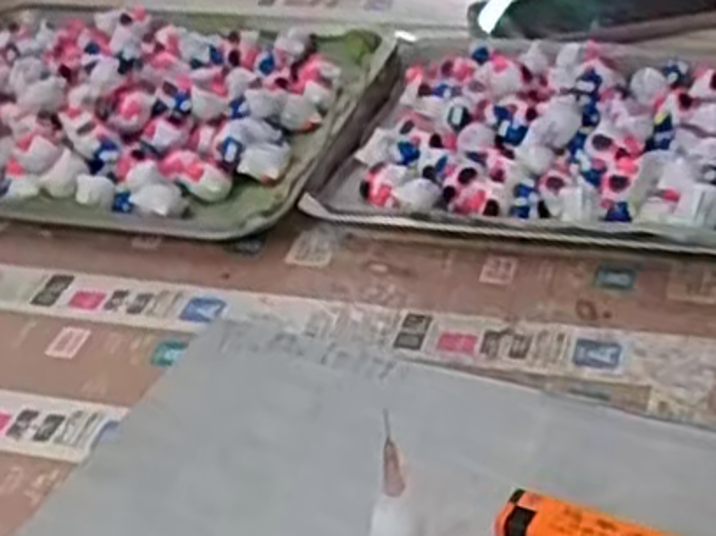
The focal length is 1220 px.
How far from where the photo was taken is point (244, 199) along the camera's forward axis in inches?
26.38

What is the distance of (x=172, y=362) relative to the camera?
561 mm

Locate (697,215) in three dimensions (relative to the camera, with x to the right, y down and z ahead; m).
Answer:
(0.158, -0.024, 0.577)

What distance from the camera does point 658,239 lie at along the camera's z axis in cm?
58.6

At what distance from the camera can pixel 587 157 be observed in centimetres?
62.1

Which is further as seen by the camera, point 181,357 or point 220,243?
point 220,243

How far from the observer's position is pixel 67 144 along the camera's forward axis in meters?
0.676

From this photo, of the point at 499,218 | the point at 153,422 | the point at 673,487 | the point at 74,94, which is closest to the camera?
the point at 673,487

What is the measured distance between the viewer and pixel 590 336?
554 millimetres

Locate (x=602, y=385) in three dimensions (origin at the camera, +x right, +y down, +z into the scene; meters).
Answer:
(0.104, 0.050, 0.523)

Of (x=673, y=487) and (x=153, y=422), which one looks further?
(x=153, y=422)

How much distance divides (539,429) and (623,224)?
0.135 meters

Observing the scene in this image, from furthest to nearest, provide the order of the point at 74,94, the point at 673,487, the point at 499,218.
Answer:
the point at 74,94 > the point at 499,218 > the point at 673,487

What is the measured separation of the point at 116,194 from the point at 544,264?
0.757 feet

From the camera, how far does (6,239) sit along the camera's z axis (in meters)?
0.650

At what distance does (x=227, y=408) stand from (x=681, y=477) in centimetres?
19.2

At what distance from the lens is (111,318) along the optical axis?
597mm

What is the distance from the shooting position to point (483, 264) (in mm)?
606

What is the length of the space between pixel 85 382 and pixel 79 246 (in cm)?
11.0

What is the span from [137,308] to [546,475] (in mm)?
228

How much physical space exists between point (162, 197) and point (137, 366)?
0.373ft

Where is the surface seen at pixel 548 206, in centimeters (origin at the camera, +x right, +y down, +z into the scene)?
(9.6, -3.1, 62.5)

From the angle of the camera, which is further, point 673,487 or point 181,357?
point 181,357
